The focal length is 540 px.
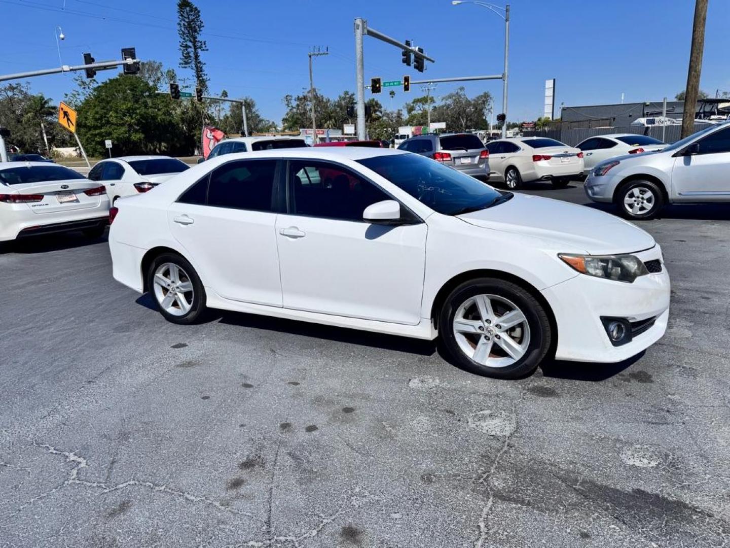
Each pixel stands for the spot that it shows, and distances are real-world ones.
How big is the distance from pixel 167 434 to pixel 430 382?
1.79 meters

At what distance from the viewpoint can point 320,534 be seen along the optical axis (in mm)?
2473

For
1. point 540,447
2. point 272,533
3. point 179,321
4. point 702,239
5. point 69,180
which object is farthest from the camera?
point 69,180

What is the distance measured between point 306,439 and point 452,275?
4.80ft

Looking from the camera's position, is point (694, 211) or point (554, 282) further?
point (694, 211)

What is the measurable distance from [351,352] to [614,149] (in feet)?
48.6

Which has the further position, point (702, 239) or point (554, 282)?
point (702, 239)

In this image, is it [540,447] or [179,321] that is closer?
[540,447]

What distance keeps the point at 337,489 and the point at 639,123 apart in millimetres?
40922

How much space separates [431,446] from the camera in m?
3.11

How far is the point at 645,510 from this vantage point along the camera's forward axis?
2521 millimetres

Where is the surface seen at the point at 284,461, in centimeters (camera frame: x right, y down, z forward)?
(-45, 104, 303)

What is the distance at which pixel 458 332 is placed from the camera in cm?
391

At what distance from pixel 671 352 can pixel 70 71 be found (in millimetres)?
28182

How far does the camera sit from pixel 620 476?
278 cm

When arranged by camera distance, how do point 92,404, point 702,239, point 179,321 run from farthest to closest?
point 702,239 > point 179,321 > point 92,404

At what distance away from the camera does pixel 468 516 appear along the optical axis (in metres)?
2.54

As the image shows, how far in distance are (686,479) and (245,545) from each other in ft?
7.13

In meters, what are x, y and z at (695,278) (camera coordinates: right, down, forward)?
(3.74, 0.05, 6.13)

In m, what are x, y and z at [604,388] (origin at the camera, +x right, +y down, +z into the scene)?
(1.63, 0.78, 3.70)

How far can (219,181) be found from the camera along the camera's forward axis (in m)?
4.82

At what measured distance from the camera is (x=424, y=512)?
8.46ft

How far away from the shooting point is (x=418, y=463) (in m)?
2.96
